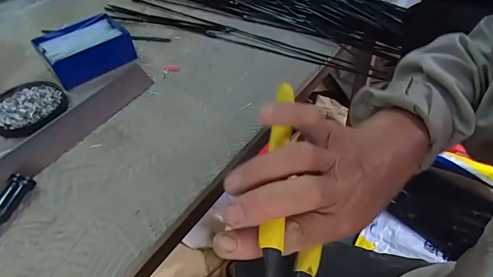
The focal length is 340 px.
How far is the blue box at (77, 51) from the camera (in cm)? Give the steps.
Edge pixels: (49, 67), (128, 31)
Physical span: about 12.9 cm
Apparent span = sqrt((128 - 49)^2 + (67 - 31)^2) = 87 px
Depth = focal length * physical span / apparent span = 340 * 12.9 / 87 = 50.4 cm
